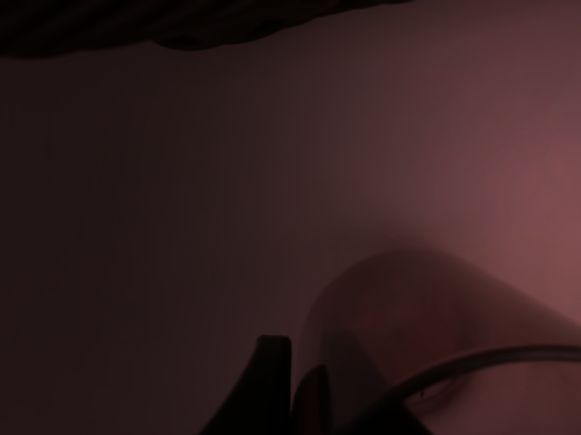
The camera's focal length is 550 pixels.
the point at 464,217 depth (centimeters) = 18.1
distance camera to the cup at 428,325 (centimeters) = 18.2
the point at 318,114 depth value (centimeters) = 17.9
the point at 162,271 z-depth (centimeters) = 18.2
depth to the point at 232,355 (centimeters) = 18.4
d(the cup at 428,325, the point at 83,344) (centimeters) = 11.4
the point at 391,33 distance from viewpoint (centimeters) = 17.7
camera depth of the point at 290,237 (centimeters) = 18.2
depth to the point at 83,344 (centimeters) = 18.4
